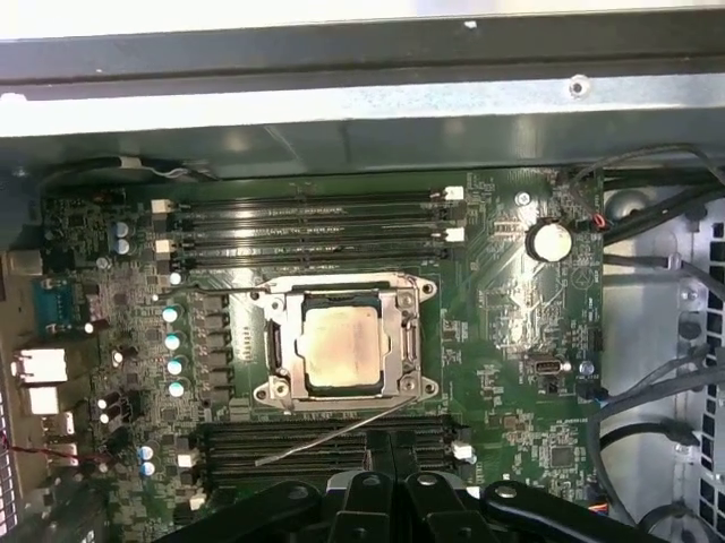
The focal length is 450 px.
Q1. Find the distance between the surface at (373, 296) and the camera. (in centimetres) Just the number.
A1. 24.1

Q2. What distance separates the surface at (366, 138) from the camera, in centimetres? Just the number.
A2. 16.4

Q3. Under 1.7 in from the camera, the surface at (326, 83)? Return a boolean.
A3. false

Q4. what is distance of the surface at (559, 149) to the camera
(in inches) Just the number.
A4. 7.7

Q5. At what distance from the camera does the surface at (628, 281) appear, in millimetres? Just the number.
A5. 259

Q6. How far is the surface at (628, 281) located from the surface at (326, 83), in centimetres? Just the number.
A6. 23.7

